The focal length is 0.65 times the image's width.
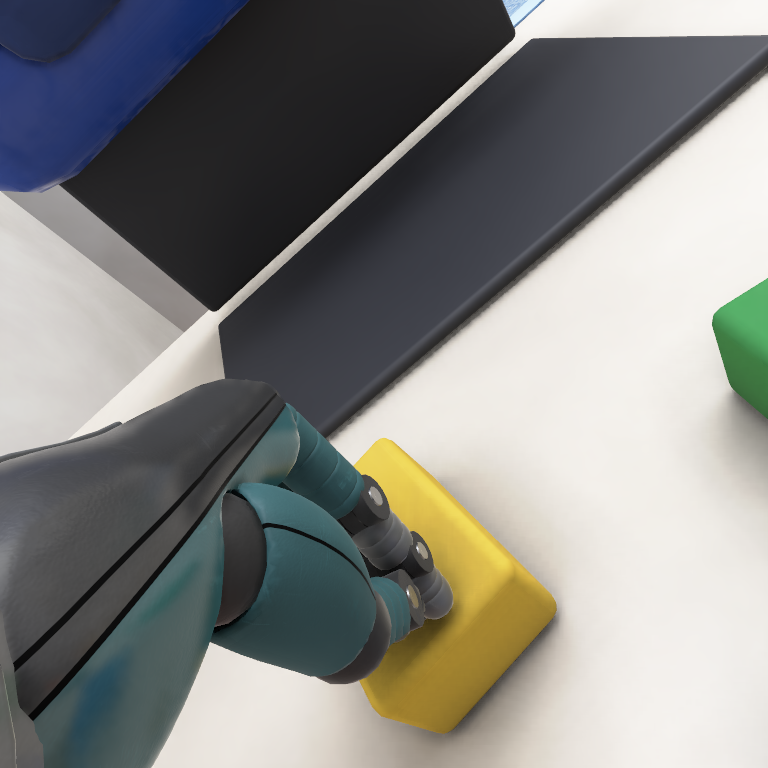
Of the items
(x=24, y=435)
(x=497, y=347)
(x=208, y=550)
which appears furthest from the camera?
(x=24, y=435)

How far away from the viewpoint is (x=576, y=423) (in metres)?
0.247

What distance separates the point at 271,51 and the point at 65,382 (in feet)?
3.051

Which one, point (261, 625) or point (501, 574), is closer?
point (261, 625)

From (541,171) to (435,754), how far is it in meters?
0.355

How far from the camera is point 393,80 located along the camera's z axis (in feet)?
1.714

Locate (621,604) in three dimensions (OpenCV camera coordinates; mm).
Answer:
(89, 83, 192)

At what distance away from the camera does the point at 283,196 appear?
0.548m

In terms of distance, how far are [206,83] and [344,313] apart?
0.264m

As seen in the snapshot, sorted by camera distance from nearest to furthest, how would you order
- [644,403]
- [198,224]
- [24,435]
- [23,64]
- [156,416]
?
[156,416] < [644,403] < [23,64] < [198,224] < [24,435]

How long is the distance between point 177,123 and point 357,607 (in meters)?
0.516

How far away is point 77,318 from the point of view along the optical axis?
134.3 cm

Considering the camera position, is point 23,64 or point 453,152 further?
point 453,152

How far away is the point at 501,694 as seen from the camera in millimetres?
198

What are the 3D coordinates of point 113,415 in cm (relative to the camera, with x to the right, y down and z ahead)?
(-33.8, 3.9, 63.9)

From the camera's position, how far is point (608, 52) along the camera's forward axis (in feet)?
1.344

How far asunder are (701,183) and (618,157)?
0.057 meters

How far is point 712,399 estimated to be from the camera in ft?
0.707

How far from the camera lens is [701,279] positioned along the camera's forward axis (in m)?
0.252

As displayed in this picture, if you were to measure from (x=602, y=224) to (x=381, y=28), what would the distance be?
33.3cm

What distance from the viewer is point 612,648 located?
0.185 m

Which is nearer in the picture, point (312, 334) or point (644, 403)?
point (644, 403)

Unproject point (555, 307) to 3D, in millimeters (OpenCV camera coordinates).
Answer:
(101, -45, 300)
